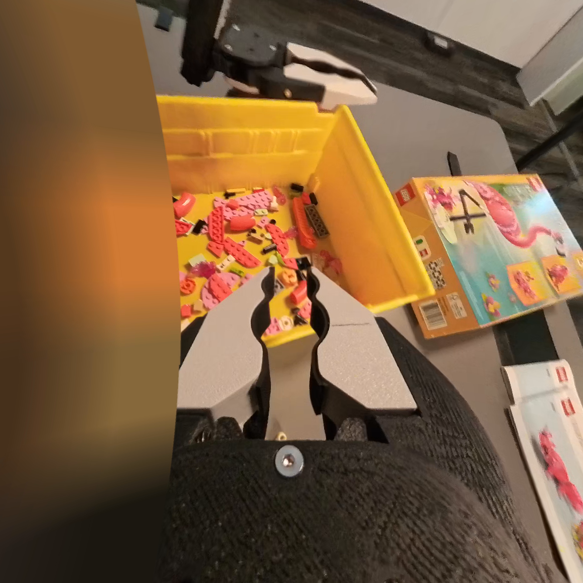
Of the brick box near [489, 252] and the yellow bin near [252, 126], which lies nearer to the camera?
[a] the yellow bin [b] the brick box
a
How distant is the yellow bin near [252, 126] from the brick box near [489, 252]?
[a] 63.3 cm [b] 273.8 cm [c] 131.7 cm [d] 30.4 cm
d
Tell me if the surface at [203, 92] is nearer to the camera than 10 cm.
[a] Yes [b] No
b
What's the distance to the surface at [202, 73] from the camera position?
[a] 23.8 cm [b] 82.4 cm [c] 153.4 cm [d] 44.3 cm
a
